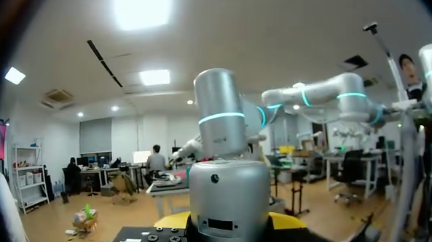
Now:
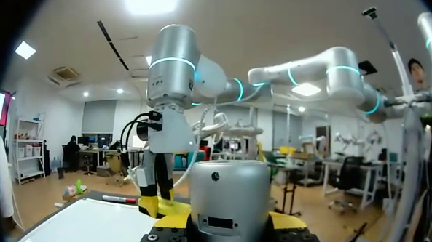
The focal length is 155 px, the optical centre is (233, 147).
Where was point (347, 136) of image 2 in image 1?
[344, 130]
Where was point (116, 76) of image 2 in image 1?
[110, 94]
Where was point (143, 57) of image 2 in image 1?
[136, 73]
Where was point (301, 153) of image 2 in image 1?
[301, 151]
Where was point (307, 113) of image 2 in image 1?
[302, 111]
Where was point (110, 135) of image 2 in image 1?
[109, 153]
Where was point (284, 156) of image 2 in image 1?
[284, 155]
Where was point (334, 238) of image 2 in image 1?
[344, 229]
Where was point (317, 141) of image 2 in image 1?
[315, 136]
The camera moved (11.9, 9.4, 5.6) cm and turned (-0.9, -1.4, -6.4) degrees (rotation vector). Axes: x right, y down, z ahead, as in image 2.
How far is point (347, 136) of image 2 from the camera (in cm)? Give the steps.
In image 1: (344, 130)
Lens distortion: too large to triangulate
Depth by eye ≈ 278.7 cm
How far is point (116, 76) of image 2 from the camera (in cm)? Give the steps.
In image 1: (110, 94)
Lens distortion: too large to triangulate
Depth by eye ≈ 272.2 cm
